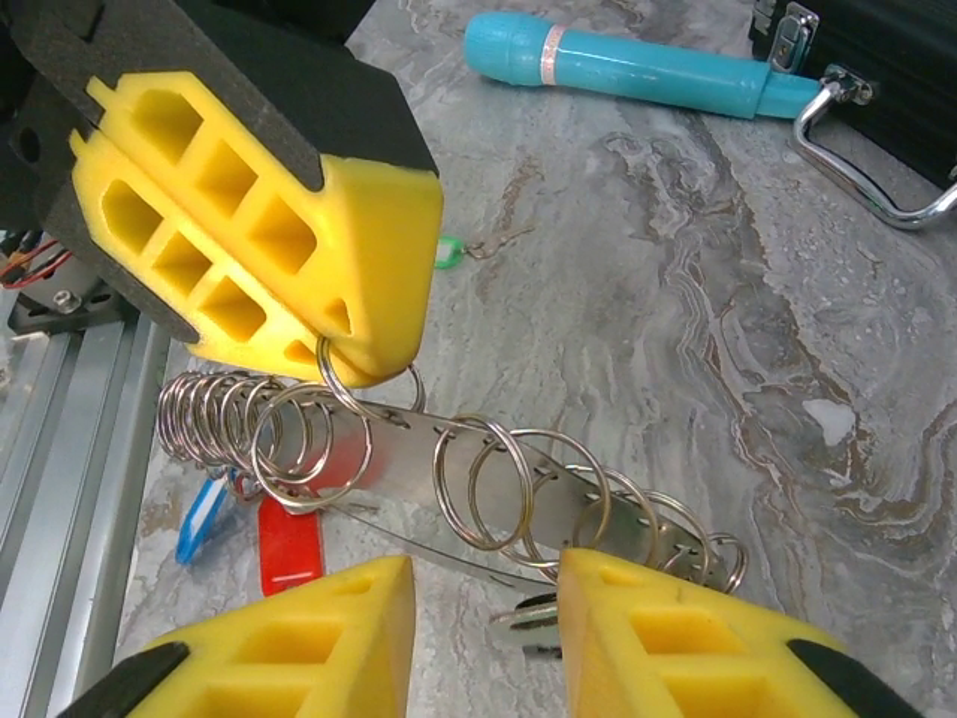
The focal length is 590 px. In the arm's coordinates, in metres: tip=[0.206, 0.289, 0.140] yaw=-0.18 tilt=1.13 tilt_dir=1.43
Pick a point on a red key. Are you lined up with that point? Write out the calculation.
Red key: pixel (287, 542)
Going straight down, the gripper lands at: (518, 708)
Error right in the image ≈ -0.088 m
Error up in the image ≈ 0.059 m
Image right, in the arm's axes = (cos(yaw), sin(yaw)) = (cos(-0.18), sin(-0.18)) = (0.984, -0.179)
Image up, in the arm's axes = (-sin(yaw), cos(yaw)) = (0.179, 0.984)
Move = error right · image right + error up · image up = -0.088 · (0.984, -0.179) + 0.059 · (0.179, 0.984) = (-0.076, 0.074) m
Goal = tip + move = (0.206, 0.289) + (-0.076, 0.074) = (0.130, 0.363) m
Distance to move = √((-0.076)² + 0.074²) = 0.106 m
Lined up (within 0.02 m)? 0.106 ≥ 0.02, so no
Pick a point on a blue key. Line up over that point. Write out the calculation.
Blue key: pixel (201, 519)
Going straight down, the gripper lands at: (518, 708)
Error right in the image ≈ -0.123 m
Error up in the image ≈ 0.066 m
Image right, in the arm's axes = (cos(yaw), sin(yaw)) = (cos(-0.18), sin(-0.18)) = (0.984, -0.179)
Image up, in the arm's axes = (-sin(yaw), cos(yaw)) = (0.179, 0.984)
Move = error right · image right + error up · image up = -0.123 · (0.984, -0.179) + 0.066 · (0.179, 0.984) = (-0.109, 0.087) m
Goal = tip + move = (0.206, 0.289) + (-0.109, 0.087) = (0.097, 0.376) m
Distance to move = √((-0.109)² + 0.087²) = 0.139 m
Lined up before the move (within 0.02 m)? 0.139 ≥ 0.02, so no
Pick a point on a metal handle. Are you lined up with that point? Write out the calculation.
Metal handle: pixel (875, 172)
Going straight down, the gripper lands at: (518, 708)
Error right in the image ≈ 0.213 m
Error up in the image ≈ 0.252 m
Image right, in the arm's axes = (cos(yaw), sin(yaw)) = (cos(-0.18), sin(-0.18)) = (0.984, -0.179)
Image up, in the arm's axes = (-sin(yaw), cos(yaw)) = (0.179, 0.984)
Move = error right · image right + error up · image up = 0.213 · (0.984, -0.179) + 0.252 · (0.179, 0.984) = (0.255, 0.210) m
Goal = tip + move = (0.206, 0.289) + (0.255, 0.210) = (0.461, 0.499) m
Distance to move = √(0.255² + 0.210²) = 0.330 m
Lined up (within 0.02 m)? 0.330 ≥ 0.02, so no
